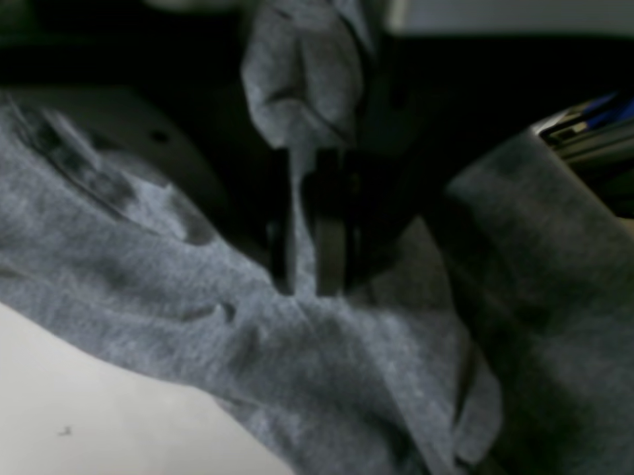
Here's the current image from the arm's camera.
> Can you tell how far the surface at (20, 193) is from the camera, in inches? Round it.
About 6 in.
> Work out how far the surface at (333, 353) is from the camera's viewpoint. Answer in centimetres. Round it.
About 16 cm.
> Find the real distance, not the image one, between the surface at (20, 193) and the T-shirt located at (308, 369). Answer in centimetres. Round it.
About 15 cm.
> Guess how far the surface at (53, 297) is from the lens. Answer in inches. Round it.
About 7 in.
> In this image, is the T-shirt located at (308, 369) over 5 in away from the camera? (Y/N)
Y.
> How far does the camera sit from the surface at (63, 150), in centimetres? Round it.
About 16 cm.
